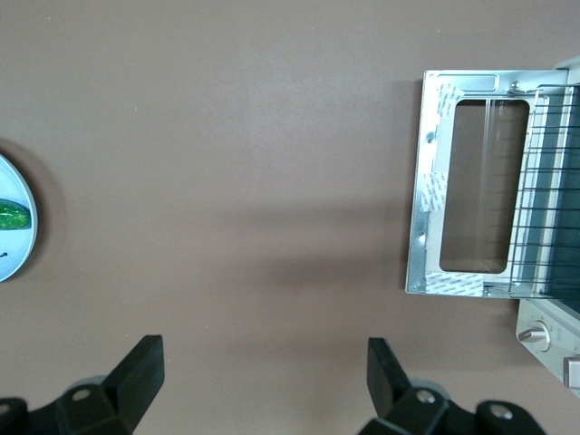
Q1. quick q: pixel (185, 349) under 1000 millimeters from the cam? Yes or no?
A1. Yes.

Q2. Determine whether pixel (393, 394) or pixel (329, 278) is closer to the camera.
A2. pixel (393, 394)

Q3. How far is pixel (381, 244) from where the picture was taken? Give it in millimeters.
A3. 506

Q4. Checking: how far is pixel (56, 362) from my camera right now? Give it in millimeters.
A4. 575

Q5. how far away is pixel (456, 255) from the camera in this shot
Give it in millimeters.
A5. 504

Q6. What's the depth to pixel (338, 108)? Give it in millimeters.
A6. 474

